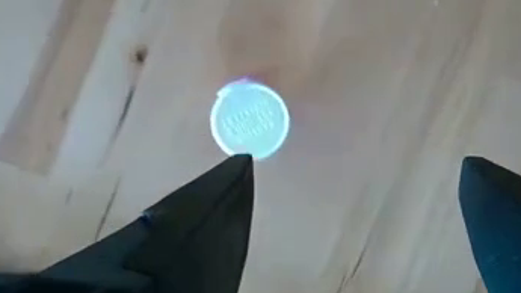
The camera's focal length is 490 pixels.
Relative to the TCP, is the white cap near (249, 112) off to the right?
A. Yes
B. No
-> B
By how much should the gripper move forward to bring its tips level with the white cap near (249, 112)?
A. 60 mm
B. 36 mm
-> A
